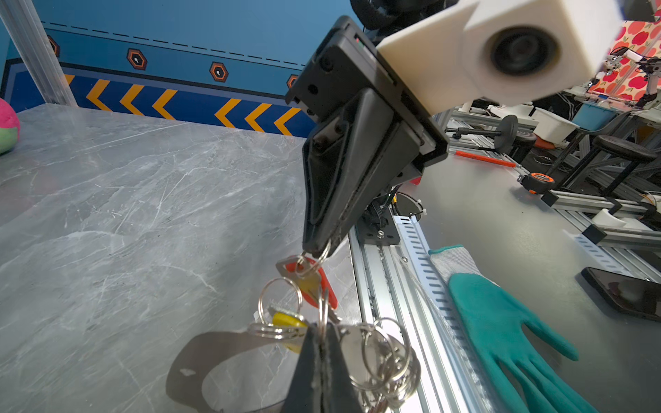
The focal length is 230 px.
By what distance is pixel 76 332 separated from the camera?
21.5 cm

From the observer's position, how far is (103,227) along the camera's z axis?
0.305 m

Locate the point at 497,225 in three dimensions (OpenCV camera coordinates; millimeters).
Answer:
(330, 34, 477)

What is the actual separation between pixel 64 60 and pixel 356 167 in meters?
0.853

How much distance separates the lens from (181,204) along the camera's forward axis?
36.1 cm

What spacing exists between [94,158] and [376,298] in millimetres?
537

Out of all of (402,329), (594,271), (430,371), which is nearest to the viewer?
(430,371)

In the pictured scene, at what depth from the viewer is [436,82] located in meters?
0.120

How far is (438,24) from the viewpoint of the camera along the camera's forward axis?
0.095 m

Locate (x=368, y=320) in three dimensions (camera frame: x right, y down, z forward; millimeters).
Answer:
(45, 127, 283)

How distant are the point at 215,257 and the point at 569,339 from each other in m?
0.470

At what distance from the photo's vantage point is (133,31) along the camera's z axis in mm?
520

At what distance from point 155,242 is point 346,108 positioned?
0.314 m

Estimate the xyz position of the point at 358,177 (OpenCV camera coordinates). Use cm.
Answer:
(1.4, -1.4, 11.6)

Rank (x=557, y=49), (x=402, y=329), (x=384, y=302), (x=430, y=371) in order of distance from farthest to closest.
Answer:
(x=384, y=302) > (x=402, y=329) > (x=430, y=371) > (x=557, y=49)

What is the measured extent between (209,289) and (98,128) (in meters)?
0.490

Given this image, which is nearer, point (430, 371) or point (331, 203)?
point (331, 203)

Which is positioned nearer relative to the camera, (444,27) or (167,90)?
(444,27)

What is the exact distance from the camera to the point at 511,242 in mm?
445

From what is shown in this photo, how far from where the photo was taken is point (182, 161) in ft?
1.469

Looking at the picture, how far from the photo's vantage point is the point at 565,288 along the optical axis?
15.05 inches

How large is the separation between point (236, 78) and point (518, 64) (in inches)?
25.69
